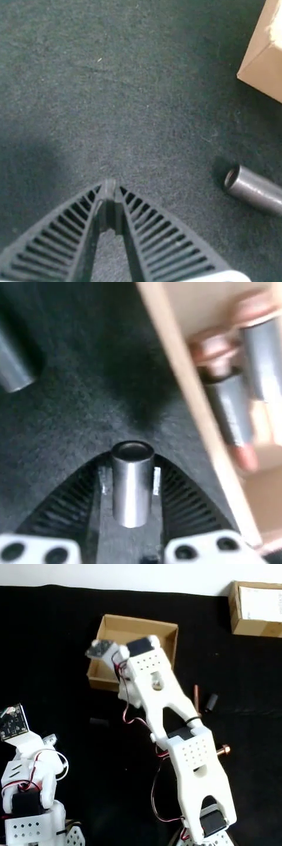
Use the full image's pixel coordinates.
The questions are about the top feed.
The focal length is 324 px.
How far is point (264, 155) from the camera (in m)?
0.190
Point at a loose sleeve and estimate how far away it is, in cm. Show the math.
Location: (258, 191)
Endpoints: (250, 204), (265, 177)
Apparent size = √((265 − 250)² + (204 − 177)²) = 31 px
Physical size ≈ 1.6 cm
Distance from the camera = focal length × physical size / apparent size = 324 × 1.6 / 31 = 16.7 cm
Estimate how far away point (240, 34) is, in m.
0.217
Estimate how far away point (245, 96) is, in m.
0.201
